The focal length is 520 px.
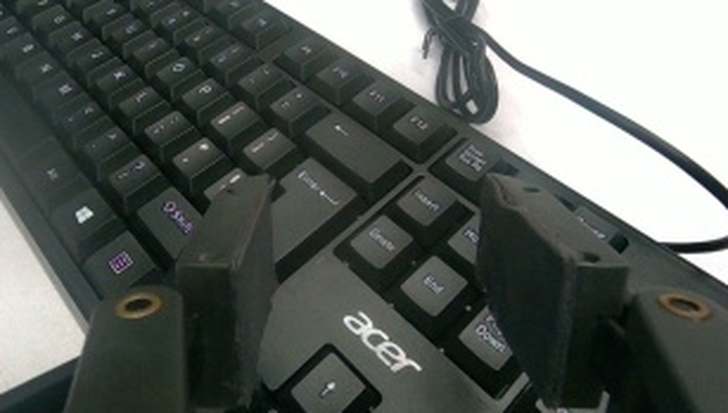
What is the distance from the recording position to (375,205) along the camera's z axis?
0.514ft

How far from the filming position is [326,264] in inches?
5.74

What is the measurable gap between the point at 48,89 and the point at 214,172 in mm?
85

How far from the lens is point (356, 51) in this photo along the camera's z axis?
0.230m

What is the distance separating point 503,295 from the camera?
9.2 cm

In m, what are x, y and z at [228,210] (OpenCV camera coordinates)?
(-0.024, 0.001, 0.088)

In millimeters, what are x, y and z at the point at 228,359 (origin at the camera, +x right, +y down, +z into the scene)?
(-20, 22, 75)

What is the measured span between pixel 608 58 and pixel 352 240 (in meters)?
0.154

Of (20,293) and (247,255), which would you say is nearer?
(247,255)

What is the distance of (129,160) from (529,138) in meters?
0.143

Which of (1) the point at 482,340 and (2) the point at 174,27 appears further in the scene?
(2) the point at 174,27

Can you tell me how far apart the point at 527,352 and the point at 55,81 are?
0.640 ft

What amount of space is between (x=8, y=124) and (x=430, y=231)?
158 mm

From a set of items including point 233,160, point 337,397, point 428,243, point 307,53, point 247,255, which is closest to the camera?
point 247,255

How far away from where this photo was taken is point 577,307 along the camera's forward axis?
7.2 centimetres

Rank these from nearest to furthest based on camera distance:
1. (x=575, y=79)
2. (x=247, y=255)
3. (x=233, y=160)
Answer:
(x=247, y=255), (x=233, y=160), (x=575, y=79)

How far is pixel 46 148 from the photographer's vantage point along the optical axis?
0.564 feet

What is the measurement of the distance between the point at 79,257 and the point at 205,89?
73 millimetres

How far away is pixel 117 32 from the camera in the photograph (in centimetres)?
20.7

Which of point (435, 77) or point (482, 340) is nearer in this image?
point (482, 340)

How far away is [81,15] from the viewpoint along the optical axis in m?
0.221

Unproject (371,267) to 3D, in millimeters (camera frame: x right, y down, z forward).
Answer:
(2, 16, 142)

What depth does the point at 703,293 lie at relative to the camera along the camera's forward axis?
138 mm
